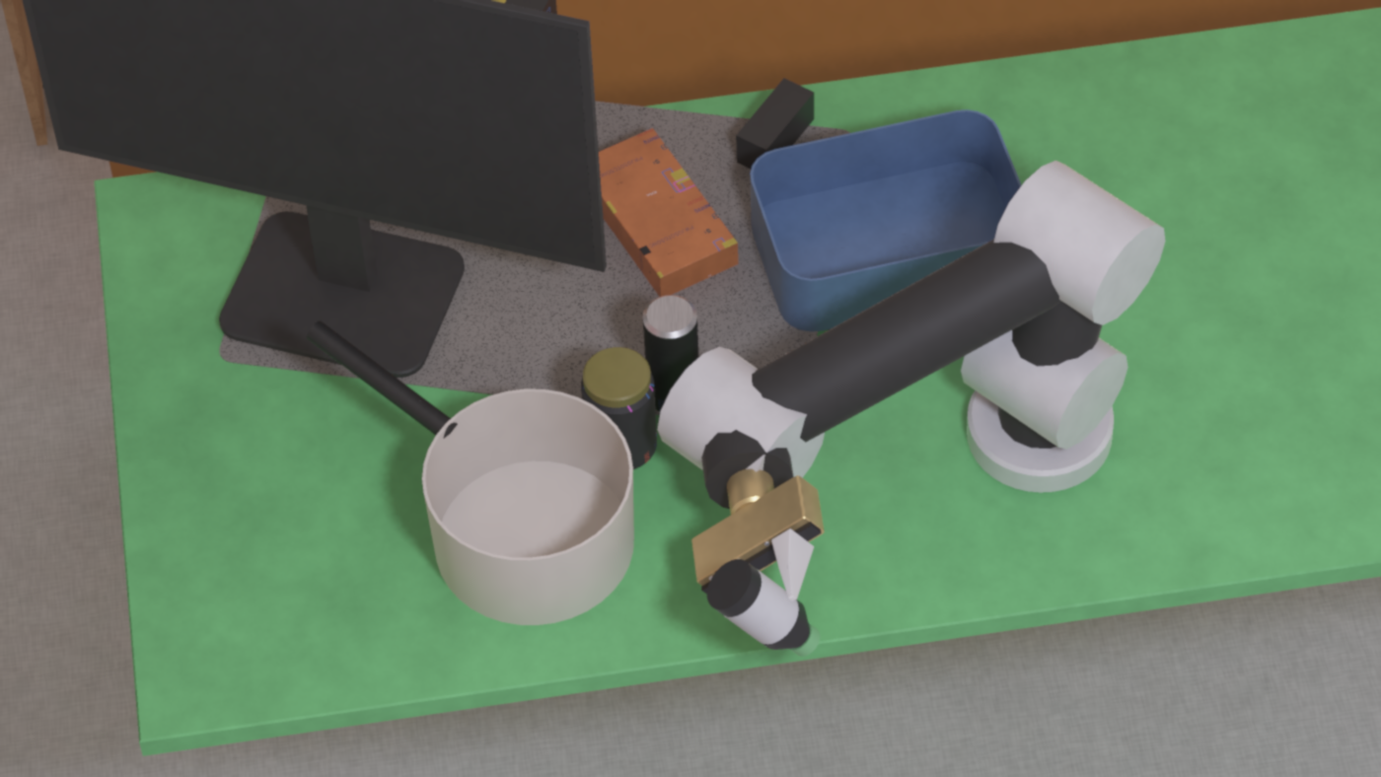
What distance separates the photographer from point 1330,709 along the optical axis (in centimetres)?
450.9

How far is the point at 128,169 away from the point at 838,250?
95.7 centimetres

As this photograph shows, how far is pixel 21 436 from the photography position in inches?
188.84

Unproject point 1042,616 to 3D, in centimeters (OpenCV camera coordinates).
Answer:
(33.7, 21.9, 369.4)

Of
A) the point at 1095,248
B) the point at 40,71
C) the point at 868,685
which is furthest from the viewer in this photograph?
the point at 868,685

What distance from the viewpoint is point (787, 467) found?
11.900 ft

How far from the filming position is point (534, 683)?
3652 millimetres

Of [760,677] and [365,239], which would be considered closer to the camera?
[365,239]

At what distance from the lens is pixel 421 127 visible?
12.028 feet

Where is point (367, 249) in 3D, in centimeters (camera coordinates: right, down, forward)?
(-32.6, -14.0, 388.6)

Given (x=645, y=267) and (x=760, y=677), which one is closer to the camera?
(x=645, y=267)

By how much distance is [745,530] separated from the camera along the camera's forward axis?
3580 millimetres

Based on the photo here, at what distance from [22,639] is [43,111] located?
82.4cm

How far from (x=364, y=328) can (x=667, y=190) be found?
1.127 feet

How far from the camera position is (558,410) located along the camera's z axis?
3732 millimetres

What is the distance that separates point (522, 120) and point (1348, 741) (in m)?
1.43

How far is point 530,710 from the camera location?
178.61 inches
